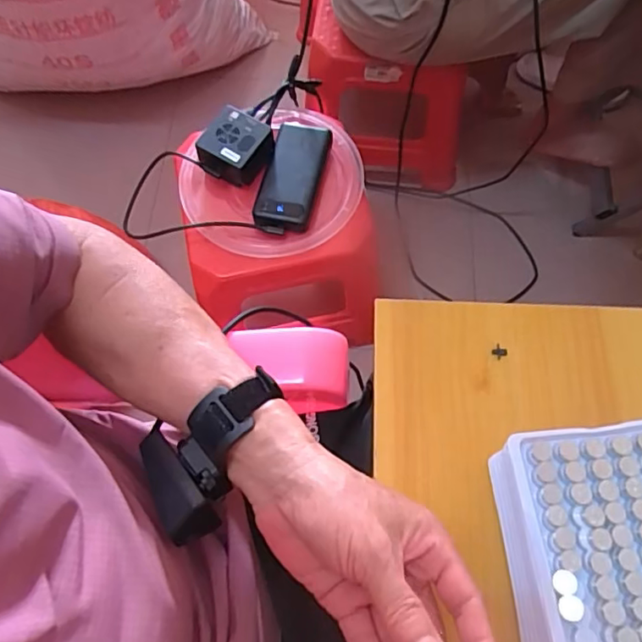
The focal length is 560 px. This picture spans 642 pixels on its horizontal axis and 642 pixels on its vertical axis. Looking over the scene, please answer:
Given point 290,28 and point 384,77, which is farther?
point 290,28

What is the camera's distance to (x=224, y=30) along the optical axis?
3.311 feet

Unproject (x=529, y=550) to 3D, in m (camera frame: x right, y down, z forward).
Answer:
(0.116, 0.127, 0.310)

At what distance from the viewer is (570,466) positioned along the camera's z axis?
0.313 metres

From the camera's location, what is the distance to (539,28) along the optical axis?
681 millimetres

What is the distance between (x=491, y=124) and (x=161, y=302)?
932 millimetres

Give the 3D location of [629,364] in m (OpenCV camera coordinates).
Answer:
(0.223, 0.031, 0.399)

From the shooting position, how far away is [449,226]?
1.017m

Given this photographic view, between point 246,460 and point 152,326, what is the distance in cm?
10.3

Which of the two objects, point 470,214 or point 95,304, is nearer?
point 95,304

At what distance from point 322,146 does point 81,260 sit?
42.3cm

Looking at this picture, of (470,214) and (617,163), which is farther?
(470,214)

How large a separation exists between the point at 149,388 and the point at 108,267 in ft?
0.274

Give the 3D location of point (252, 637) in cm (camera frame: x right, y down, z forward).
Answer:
(-4.3, 20.2, 36.2)

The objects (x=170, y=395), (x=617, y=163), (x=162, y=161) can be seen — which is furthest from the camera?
(x=617, y=163)

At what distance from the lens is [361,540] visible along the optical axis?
28.6 centimetres

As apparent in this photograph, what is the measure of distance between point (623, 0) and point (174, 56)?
664 millimetres

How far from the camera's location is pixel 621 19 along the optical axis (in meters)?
0.666

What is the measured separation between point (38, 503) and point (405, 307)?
0.859 ft

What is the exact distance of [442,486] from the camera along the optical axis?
15.15 inches

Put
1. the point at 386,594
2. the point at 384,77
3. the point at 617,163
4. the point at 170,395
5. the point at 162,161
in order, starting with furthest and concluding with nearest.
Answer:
the point at 617,163, the point at 384,77, the point at 162,161, the point at 170,395, the point at 386,594

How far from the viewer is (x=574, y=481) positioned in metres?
0.310

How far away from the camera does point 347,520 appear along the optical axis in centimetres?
29.3
